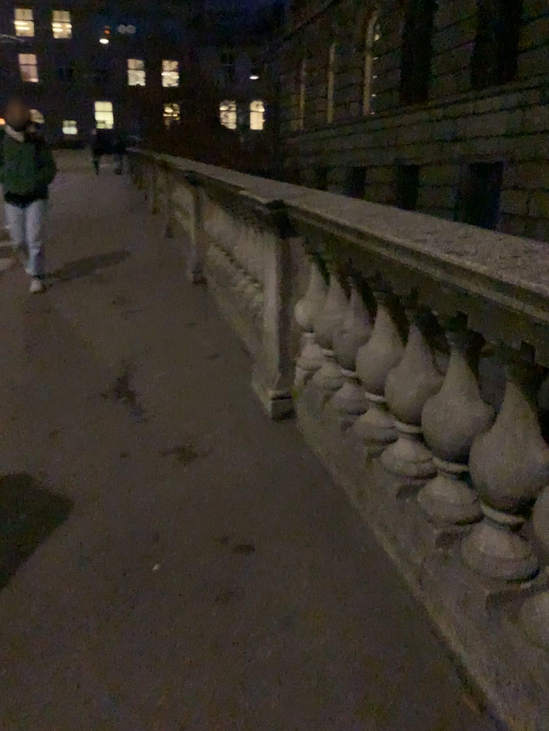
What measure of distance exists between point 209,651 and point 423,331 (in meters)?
1.09

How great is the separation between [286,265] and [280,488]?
104 centimetres

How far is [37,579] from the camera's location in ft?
6.37

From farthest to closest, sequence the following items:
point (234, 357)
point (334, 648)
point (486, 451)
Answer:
point (234, 357) → point (334, 648) → point (486, 451)

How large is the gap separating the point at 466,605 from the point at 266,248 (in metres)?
1.84

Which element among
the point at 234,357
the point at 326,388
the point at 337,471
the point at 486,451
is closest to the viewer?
the point at 486,451

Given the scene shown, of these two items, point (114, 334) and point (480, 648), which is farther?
point (114, 334)

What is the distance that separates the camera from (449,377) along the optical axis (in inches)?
65.6

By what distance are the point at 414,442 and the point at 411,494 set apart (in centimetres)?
17

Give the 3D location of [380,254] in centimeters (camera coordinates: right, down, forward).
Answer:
(31, -30, 177)

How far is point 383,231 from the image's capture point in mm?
1749

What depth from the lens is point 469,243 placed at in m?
1.42

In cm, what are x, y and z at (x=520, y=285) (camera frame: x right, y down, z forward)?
(46, -13, 115)

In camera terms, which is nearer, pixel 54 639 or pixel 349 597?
pixel 54 639

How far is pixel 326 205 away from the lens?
2.21 m

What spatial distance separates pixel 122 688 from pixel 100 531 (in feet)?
2.29

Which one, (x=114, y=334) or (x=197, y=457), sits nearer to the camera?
(x=197, y=457)

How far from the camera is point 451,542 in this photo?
66.6 inches

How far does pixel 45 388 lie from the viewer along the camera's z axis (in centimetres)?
343

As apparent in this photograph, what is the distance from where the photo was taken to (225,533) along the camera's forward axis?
2.16 metres

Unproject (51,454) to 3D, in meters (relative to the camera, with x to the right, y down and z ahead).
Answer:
(-0.99, 0.43, 2.73)

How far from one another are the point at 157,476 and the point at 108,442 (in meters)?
0.42

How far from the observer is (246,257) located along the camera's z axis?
4309 millimetres
